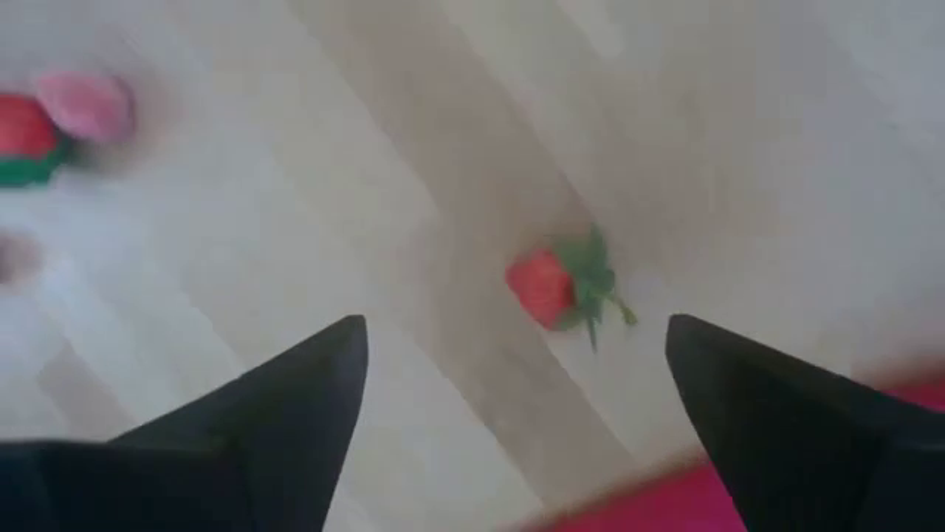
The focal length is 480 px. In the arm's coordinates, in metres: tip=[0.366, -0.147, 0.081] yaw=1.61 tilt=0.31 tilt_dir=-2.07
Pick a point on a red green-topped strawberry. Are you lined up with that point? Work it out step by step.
Red green-topped strawberry: pixel (563, 280)
Spot straight below the gripper: (545, 286)
Gap right in the picture ~ 0.006 m
Gap up in the picture ~ 0.003 m
Picture right, in the arm's axes = (cos(yaw), sin(yaw)) = (cos(1.61), sin(1.61)) = (-0.039, 0.999)
Picture up, in the arm's axes = (-sin(yaw), cos(yaw)) = (-0.999, -0.039)
Move = gap right * picture right + gap up * picture up = 0.006 * (-0.039, 0.999) + 0.003 * (-0.999, -0.039) = (-0.003, 0.006) m
Target = tip + move = (0.366, -0.147) + (-0.003, 0.006) = (0.363, -0.141) m
Distance to move = sqrt((-0.003)**2 + 0.006**2) = 0.007 m
Lined up (within 0.02 m)? 0.007 < 0.02, so yes
